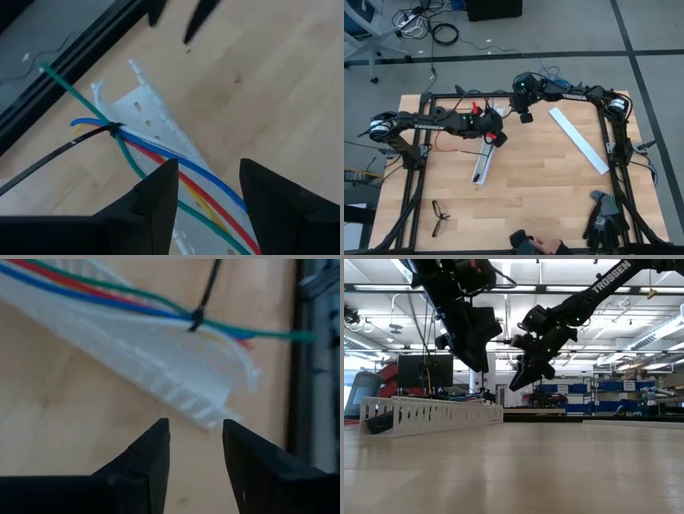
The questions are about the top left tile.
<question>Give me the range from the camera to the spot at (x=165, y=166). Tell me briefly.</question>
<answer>Close to 3.8 in.</answer>
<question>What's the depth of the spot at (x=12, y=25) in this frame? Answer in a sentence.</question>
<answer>It's 65.5 in away.</answer>
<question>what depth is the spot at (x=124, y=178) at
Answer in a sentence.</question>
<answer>I'd estimate 9.5 in.</answer>
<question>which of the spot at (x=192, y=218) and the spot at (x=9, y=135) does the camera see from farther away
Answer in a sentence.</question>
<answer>The spot at (x=9, y=135) is more distant.</answer>
